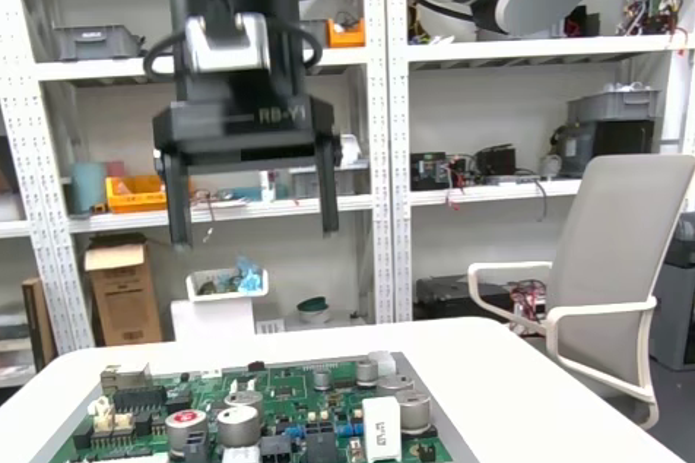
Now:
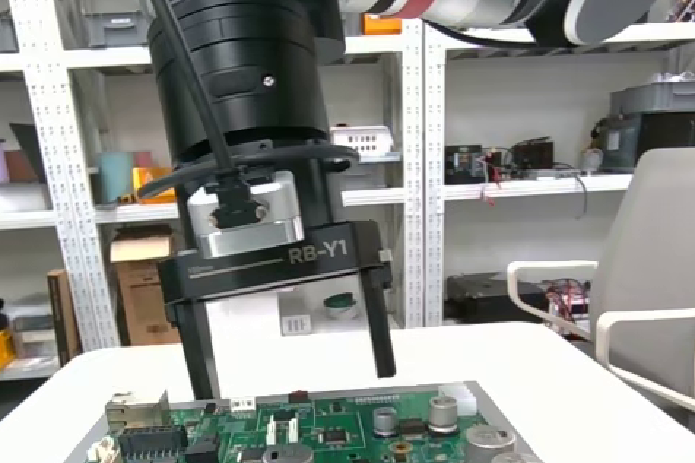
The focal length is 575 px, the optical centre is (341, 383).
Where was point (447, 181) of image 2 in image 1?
[413, 188]
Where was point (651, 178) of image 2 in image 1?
[599, 182]
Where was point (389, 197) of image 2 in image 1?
[357, 203]
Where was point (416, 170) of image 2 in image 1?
[383, 177]
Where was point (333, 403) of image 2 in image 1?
[284, 370]
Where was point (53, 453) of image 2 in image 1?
[43, 439]
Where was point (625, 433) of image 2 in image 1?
[553, 407]
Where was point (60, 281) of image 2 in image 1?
[35, 290]
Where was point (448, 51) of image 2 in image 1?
[411, 63]
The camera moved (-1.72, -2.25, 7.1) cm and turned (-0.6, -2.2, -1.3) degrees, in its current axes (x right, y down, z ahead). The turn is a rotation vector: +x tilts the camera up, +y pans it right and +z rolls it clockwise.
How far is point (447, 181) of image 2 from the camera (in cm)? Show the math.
Same point in image 1: (413, 188)
Lens distortion: small
Without the rotation = (413, 188) rotated by (0.6, 2.2, 1.3) degrees = (440, 182)
Disparity in x = 440 − 447 = -7 px, too small to triangulate
Depth ≈ 234.2 cm
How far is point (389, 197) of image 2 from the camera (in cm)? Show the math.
Same point in image 1: (357, 203)
Lens distortion: small
Without the rotation = (357, 203) rotated by (0.6, 2.2, 1.3) degrees = (383, 197)
Disparity in x = 383 − 389 = -6 px, too small to triangulate
Depth ≈ 220.9 cm
